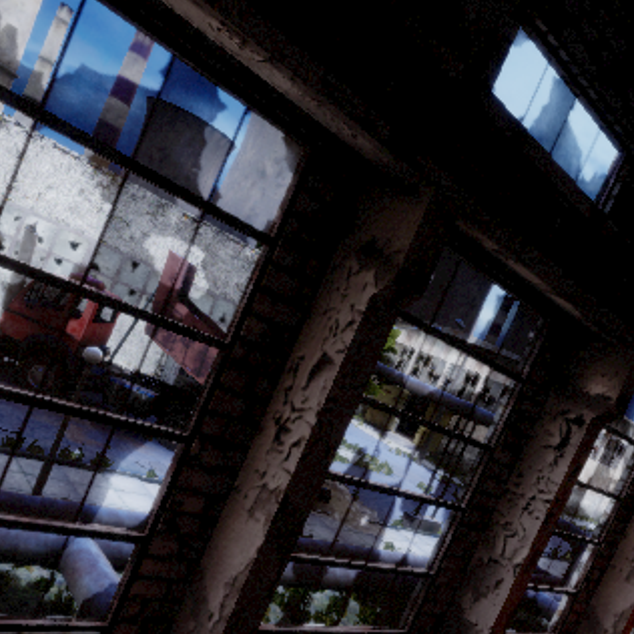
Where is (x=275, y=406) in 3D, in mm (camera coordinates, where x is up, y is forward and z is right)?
(-933, 6500, -392)

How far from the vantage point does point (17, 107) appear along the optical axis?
16.5ft

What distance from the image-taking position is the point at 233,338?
627 centimetres

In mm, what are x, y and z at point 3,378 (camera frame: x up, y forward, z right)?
(-2149, 21693, -9854)

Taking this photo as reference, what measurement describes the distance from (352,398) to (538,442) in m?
4.27

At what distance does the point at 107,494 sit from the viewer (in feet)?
49.2

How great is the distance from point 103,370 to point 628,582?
16.7 metres

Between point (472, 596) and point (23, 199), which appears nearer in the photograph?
point (472, 596)

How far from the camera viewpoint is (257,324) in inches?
250

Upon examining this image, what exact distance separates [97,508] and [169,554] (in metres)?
4.76

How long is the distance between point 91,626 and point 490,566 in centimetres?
552

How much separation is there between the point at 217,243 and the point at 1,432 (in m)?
16.8

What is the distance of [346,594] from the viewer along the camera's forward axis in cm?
1431

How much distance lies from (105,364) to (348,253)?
57.6 feet

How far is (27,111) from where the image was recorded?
16.6ft

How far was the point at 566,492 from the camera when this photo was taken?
28.4ft

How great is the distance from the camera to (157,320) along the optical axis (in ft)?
19.2

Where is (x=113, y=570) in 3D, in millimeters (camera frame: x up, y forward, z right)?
(-3500, 8692, -2756)

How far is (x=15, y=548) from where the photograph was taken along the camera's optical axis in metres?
8.71
